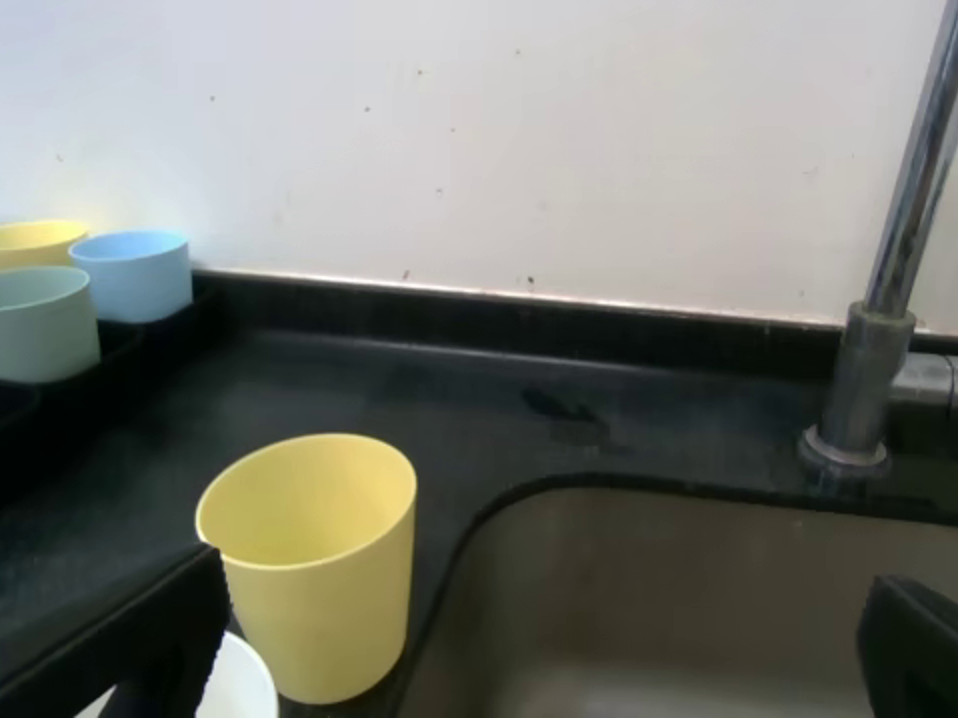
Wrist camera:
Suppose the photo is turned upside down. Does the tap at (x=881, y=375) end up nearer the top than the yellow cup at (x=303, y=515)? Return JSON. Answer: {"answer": "no"}
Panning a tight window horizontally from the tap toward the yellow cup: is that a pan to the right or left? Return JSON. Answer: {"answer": "left"}
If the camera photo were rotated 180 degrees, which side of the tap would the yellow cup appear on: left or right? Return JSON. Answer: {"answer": "right"}
